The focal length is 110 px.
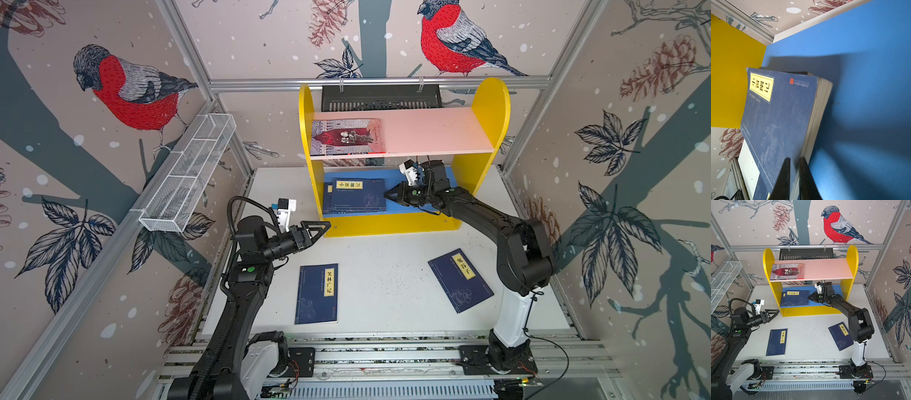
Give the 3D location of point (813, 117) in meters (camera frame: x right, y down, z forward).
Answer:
(0.002, 0.014, 0.096)

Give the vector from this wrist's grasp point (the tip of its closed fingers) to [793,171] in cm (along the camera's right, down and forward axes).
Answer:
(0.0, 0.9, 0.3)

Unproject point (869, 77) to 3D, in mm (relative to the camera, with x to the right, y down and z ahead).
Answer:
(45, -17, 96)

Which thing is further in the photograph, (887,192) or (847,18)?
(847,18)

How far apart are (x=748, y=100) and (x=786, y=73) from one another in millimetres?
153

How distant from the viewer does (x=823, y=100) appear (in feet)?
0.32

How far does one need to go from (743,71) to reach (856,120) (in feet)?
0.80

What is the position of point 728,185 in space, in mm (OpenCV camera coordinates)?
(-484, 471, 603)

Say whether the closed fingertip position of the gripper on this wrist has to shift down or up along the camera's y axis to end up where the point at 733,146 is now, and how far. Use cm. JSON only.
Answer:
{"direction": "down", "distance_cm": 21.9}

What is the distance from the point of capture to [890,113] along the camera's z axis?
0.08 metres

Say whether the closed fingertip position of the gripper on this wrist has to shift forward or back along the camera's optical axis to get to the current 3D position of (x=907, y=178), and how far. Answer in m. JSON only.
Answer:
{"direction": "back", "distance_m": 0.019}

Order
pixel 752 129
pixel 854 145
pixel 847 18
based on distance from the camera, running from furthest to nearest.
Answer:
pixel 752 129 > pixel 847 18 > pixel 854 145

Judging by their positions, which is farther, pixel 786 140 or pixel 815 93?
pixel 786 140

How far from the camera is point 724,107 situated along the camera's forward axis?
8.60 inches

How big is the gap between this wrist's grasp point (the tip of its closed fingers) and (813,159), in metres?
0.03

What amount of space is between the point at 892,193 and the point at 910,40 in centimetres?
9.2

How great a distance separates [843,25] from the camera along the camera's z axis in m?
0.12

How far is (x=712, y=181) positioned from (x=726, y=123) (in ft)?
2.18

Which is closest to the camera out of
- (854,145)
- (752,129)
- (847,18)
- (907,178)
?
(907,178)

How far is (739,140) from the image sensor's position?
0.65m

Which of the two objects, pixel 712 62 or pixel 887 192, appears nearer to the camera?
pixel 887 192

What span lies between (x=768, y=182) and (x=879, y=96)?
14.0 centimetres

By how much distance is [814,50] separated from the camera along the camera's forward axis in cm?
14.5

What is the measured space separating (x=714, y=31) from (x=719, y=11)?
44.3 cm

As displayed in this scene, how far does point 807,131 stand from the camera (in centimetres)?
9.4

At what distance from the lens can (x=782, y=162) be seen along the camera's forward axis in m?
0.11

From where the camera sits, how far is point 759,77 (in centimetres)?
18.6
